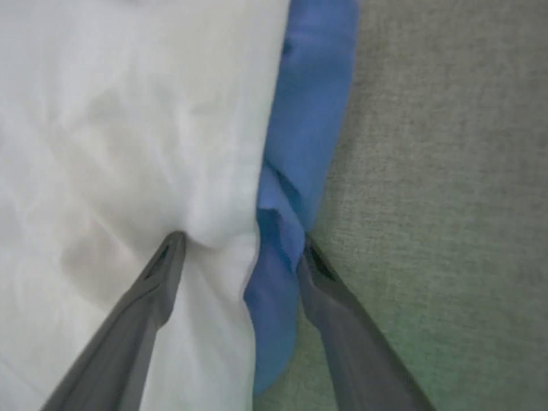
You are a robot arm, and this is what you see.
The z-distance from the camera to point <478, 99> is 4 in.
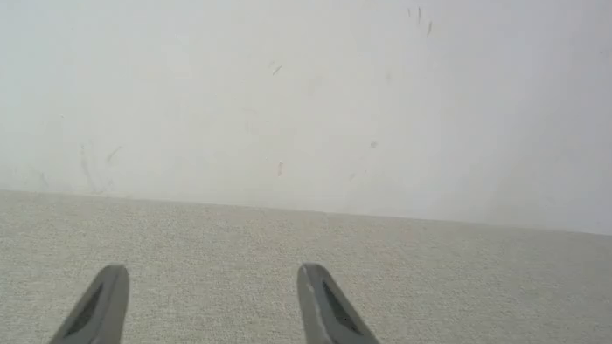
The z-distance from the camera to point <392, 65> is 23 in.
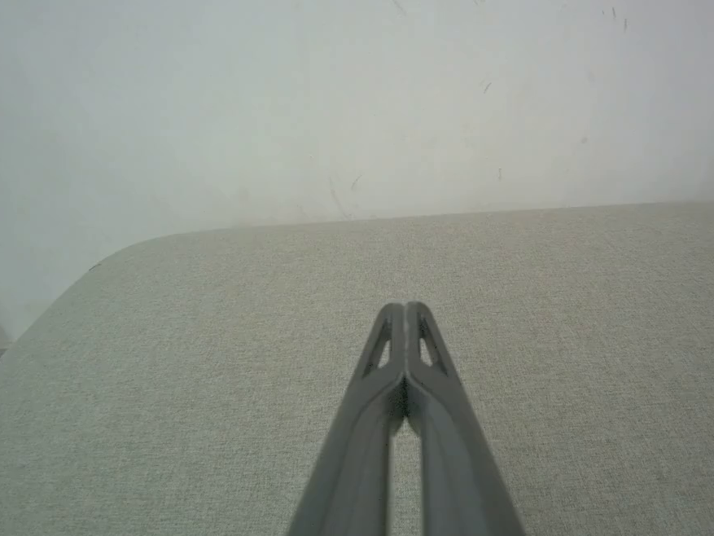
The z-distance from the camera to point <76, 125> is 24 in.
